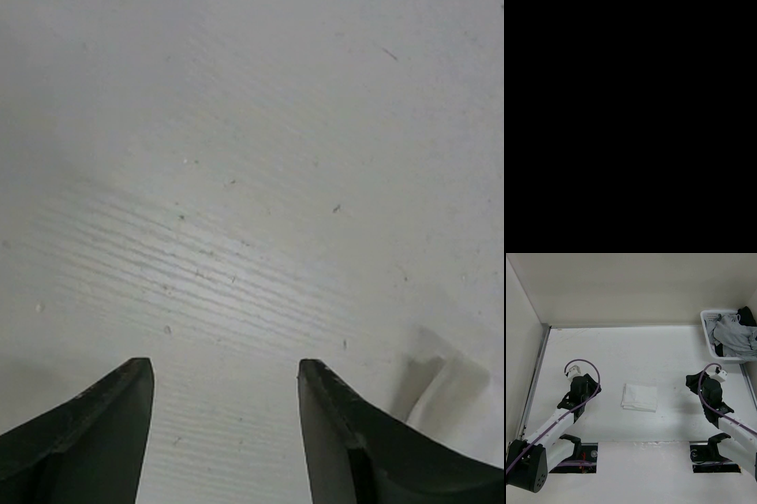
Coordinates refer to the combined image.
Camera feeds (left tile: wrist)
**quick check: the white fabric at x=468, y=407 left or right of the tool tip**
right

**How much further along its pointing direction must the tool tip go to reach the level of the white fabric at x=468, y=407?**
5.0 centimetres

